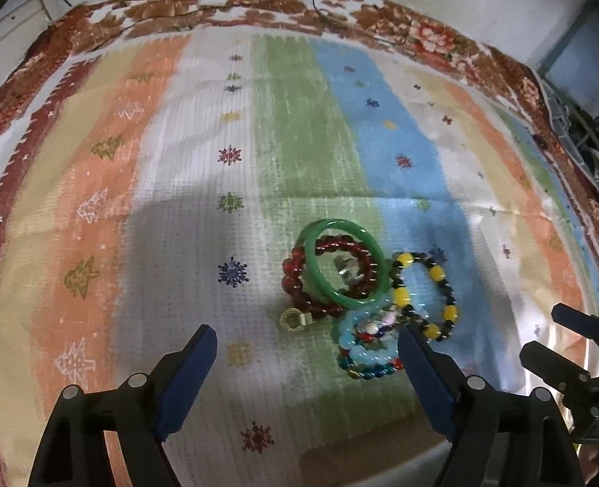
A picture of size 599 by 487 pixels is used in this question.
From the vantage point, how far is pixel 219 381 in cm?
14.9

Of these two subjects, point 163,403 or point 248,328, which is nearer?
point 163,403

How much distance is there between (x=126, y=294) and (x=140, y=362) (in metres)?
0.05

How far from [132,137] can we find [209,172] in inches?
4.20

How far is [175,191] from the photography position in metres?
0.20

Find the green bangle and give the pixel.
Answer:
[345,268]

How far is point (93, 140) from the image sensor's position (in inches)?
8.29

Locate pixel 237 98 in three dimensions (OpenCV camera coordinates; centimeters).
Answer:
(-7.4, -17.3, 27.5)

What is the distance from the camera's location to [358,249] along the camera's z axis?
215 mm

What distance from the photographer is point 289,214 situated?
21.7 cm

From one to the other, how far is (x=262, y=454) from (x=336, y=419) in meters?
0.06

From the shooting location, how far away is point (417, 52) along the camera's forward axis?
53.8 centimetres

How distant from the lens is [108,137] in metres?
0.21

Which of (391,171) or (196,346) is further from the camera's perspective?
(391,171)

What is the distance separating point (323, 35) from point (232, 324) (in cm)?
57.3

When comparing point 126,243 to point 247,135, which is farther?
point 247,135

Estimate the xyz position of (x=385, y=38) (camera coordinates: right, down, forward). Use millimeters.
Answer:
(224, -555, 524)

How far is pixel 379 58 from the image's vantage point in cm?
43.5
